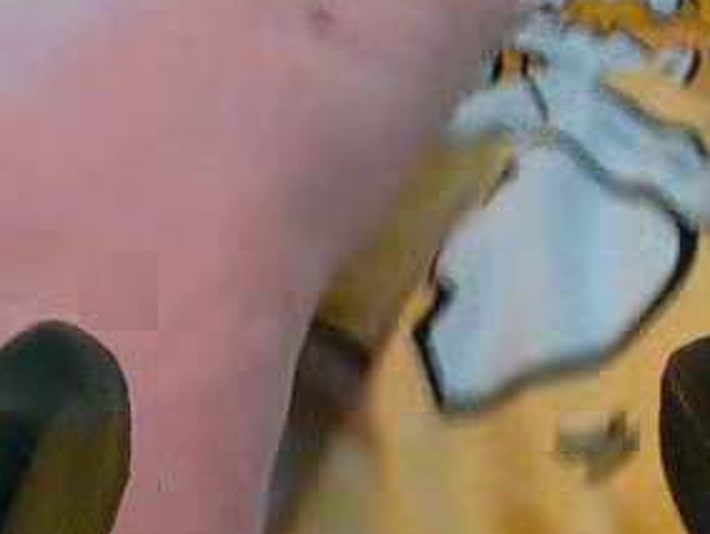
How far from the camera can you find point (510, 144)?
1.268ft

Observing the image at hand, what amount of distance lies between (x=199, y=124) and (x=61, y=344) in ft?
0.614

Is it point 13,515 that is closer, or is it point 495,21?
point 13,515

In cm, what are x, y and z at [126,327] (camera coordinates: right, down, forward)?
(-5.0, 1.3, 22.1)

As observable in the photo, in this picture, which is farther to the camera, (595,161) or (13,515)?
(595,161)

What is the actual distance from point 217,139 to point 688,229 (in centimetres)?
15.6

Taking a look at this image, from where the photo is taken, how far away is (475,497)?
0.950 feet

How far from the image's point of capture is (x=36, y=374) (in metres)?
0.088

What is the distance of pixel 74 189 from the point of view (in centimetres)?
25.3

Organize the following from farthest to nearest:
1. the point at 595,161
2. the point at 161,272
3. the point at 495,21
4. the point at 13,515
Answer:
the point at 495,21
the point at 595,161
the point at 161,272
the point at 13,515

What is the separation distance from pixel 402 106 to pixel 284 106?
5.4 centimetres

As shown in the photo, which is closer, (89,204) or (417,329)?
(89,204)

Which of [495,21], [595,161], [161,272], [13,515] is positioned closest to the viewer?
[13,515]

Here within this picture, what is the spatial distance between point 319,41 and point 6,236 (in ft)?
0.428

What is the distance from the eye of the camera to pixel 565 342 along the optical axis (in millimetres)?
312

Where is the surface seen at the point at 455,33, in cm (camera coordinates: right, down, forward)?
(3.8, -8.9, 39.3)

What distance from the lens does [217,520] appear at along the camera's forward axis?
0.198 meters

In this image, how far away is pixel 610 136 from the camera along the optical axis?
0.377 meters

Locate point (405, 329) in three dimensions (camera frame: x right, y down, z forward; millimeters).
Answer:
(16, 20, 329)

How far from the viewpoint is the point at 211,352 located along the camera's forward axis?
0.221 meters

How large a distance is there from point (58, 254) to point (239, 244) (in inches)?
1.67

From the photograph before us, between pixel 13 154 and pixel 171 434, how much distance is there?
0.100m

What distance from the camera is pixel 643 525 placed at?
270mm
